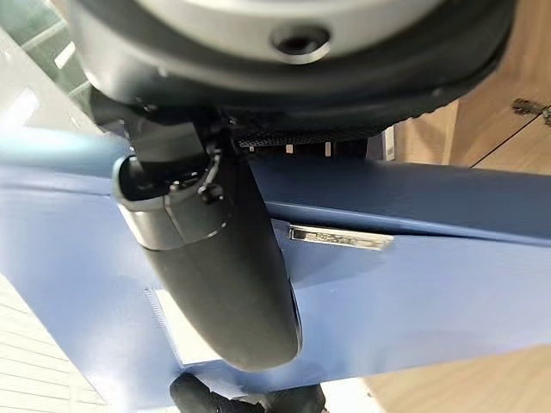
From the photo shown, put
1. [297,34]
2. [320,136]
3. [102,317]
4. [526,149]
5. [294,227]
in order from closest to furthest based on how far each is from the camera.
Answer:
[297,34] < [320,136] < [294,227] < [102,317] < [526,149]

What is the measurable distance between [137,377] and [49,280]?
0.12m

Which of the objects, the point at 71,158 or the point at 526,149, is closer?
the point at 71,158

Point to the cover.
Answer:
(413, 284)

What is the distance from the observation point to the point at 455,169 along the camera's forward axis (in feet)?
0.40

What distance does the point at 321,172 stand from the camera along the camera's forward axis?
104mm

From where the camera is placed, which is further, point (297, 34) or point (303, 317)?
point (303, 317)

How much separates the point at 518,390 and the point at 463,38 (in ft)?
1.89

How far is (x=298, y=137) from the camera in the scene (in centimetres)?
7.2

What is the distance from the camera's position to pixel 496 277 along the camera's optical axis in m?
0.12

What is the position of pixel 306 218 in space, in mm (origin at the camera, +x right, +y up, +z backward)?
(12, -1, -94)

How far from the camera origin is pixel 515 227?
0.10m

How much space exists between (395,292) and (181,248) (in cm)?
10.7

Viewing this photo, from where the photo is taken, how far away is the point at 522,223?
0.337ft

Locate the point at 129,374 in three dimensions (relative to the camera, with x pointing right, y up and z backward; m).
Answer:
(-0.104, -0.115, -0.188)

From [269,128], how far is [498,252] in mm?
107

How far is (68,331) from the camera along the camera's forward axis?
0.467ft

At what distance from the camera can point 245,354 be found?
8.9cm
